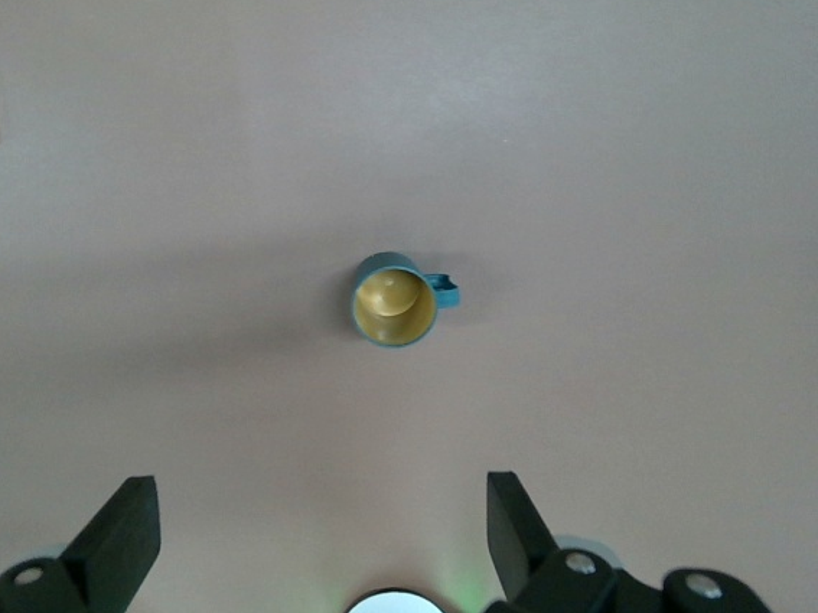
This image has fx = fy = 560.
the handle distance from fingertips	413 millimetres
